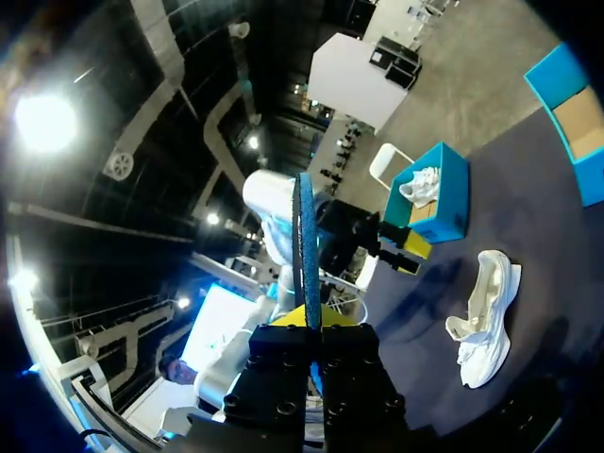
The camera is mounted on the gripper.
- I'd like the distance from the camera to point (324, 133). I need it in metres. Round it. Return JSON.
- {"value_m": 6.9}
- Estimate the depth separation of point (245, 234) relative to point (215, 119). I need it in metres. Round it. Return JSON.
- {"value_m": 2.4}
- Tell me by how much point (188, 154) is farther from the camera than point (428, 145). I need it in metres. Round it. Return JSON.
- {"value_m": 1.9}
